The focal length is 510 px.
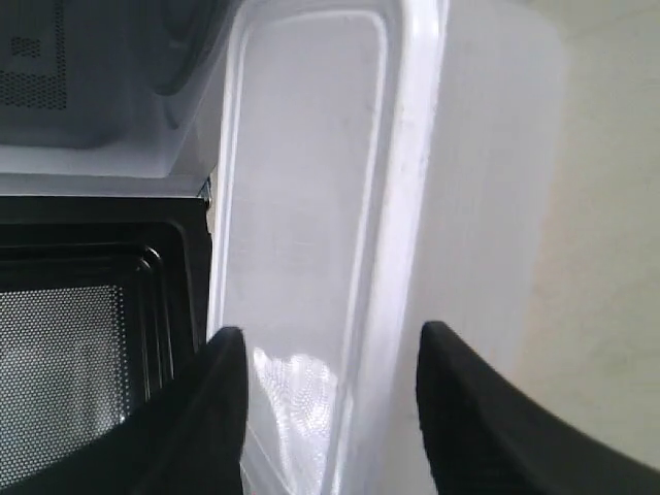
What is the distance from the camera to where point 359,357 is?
5.33 inches

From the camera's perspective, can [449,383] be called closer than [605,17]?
Yes

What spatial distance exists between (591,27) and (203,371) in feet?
0.454

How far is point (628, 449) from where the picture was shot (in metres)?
0.137

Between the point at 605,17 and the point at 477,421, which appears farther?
the point at 605,17

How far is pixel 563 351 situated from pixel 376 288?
2.65 inches

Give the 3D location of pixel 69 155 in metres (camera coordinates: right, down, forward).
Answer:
(-0.181, -0.050, 0.358)

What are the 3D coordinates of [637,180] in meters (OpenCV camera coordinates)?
(0.081, -0.012, 0.135)

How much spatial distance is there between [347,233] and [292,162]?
0.143ft

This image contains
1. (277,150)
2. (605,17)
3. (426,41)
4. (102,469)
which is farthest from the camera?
(277,150)

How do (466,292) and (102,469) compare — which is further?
(466,292)

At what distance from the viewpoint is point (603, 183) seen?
0.469 feet

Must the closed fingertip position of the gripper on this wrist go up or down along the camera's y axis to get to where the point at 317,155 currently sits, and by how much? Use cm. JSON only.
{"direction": "up", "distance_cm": 5.6}

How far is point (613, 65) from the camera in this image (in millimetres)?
140

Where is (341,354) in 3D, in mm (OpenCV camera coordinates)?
(4, 36, 145)

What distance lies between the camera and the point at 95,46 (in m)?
0.425

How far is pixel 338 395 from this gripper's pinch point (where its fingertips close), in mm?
30

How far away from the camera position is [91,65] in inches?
16.47

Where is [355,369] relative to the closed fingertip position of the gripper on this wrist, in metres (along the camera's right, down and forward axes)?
(0.006, 0.005, 0.017)

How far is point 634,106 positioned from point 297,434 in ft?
0.463

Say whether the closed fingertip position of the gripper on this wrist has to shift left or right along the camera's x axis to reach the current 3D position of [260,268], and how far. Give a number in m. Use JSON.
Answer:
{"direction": "left", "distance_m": 0.028}

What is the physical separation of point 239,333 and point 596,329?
101mm

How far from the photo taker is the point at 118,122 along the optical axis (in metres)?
0.394

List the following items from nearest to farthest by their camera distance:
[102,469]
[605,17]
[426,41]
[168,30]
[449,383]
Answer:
[102,469] → [449,383] → [426,41] → [605,17] → [168,30]

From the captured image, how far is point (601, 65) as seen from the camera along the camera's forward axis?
143 millimetres

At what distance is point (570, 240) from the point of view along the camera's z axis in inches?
5.98

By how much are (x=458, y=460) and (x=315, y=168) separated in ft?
0.312
